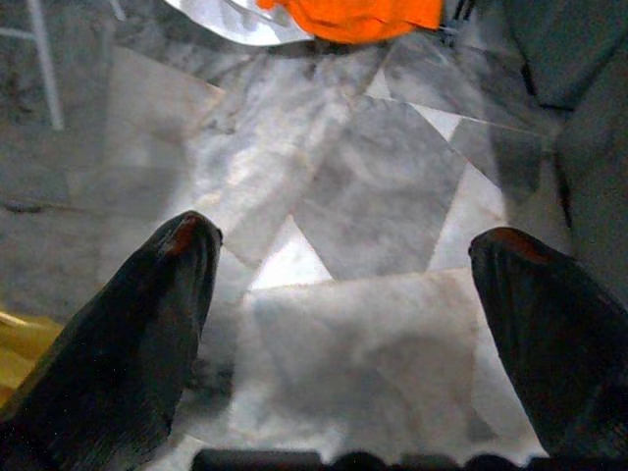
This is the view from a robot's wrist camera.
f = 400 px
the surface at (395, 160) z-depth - 90.0 cm
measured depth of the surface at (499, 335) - 8.9 cm
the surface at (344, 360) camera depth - 68.9 cm
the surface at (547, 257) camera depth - 7.9 cm
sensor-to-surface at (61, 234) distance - 78.1 cm
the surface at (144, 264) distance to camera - 7.3 cm
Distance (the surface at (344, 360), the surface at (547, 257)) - 65.0 cm
